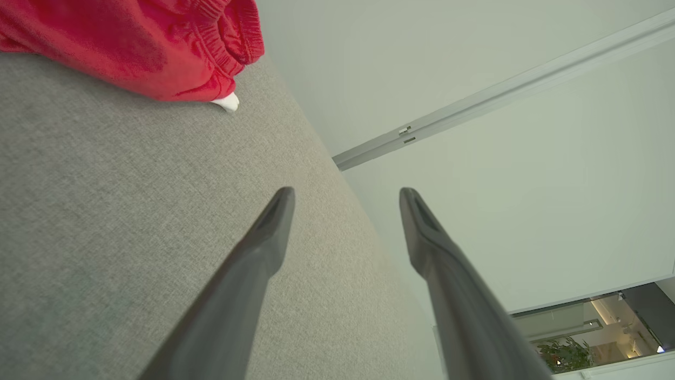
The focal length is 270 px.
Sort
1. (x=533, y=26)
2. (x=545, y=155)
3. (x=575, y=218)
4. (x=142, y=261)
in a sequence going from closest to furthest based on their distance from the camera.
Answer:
(x=142, y=261) → (x=533, y=26) → (x=545, y=155) → (x=575, y=218)

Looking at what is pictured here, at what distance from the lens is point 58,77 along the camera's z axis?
13.6 cm

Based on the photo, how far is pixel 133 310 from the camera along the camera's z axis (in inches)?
5.48

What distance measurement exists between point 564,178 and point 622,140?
17.5 centimetres

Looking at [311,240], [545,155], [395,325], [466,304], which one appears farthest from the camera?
[545,155]

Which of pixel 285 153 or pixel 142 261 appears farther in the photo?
pixel 285 153

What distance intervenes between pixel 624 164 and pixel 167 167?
1133 millimetres

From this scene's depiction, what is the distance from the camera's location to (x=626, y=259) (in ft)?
3.090

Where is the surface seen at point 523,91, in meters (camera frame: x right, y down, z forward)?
(0.489, -0.258, 0.670)

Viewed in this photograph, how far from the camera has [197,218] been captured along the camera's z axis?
0.612 ft

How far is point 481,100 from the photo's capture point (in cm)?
69.4

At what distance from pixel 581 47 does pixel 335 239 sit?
2.470 ft

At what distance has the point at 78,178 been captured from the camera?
13.3cm

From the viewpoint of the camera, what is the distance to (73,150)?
0.134 m

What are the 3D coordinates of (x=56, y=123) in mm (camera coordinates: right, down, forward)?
(-147, -35, 131)

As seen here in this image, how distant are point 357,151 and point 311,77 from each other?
0.253 meters

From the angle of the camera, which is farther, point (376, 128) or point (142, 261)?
point (376, 128)

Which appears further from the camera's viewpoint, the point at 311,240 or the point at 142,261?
the point at 311,240

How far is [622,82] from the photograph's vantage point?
2.063 ft

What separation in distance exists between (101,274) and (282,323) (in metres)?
0.137

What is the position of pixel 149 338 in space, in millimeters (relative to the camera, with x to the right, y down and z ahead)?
(-102, 81, 142)

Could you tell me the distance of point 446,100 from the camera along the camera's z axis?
70.0cm

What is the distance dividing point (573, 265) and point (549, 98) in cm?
70.8
